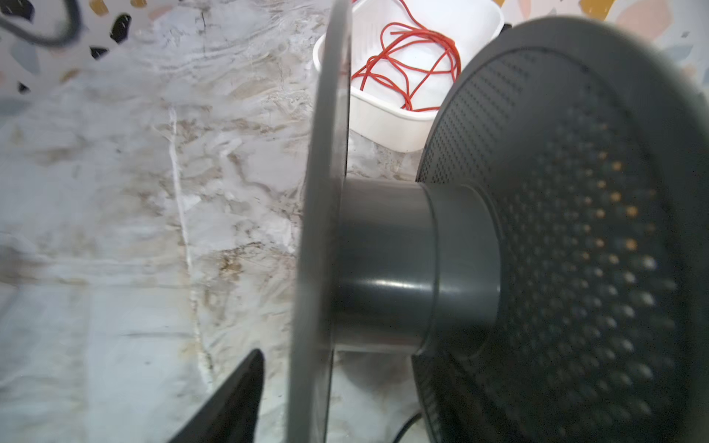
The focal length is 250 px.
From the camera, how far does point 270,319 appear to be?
0.692 feet

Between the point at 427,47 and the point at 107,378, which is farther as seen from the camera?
the point at 427,47

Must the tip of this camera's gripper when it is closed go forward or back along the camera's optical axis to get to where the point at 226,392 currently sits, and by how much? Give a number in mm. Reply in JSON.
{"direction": "back", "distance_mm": 23}

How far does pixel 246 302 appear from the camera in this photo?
21.6 cm

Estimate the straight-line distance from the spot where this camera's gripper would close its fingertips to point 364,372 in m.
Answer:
0.121

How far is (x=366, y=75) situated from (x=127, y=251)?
327 mm

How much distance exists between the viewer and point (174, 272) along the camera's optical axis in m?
0.224

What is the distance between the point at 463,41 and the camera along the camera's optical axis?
35.6 centimetres

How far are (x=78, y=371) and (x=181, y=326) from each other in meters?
0.075

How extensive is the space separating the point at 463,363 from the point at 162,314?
0.230 metres

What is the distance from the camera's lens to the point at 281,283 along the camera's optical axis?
0.733 feet

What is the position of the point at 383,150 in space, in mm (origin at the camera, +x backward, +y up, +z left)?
(-292, 74, -41)

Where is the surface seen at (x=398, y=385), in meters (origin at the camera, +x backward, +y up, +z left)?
(-0.194, -0.121, -0.039)

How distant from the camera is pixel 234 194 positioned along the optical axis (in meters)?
0.260

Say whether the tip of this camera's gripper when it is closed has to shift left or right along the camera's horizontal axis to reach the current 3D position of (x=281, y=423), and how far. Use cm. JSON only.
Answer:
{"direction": "left", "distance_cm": 4.7}

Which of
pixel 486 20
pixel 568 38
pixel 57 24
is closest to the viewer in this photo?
pixel 568 38

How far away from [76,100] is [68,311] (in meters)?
0.252

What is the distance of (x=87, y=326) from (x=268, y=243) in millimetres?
153

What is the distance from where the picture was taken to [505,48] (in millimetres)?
93

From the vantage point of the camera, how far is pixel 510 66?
0.090m

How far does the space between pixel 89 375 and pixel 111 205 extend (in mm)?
143

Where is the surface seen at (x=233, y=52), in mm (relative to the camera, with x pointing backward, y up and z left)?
(-358, 223, 164)

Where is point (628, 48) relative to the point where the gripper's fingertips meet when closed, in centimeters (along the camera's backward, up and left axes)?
(4.0, 8.5, -6.1)

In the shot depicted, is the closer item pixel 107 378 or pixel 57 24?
pixel 107 378

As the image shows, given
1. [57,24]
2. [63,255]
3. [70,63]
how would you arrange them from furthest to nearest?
1. [70,63]
2. [57,24]
3. [63,255]

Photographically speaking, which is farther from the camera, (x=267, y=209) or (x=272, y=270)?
(x=267, y=209)

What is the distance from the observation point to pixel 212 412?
6.5cm
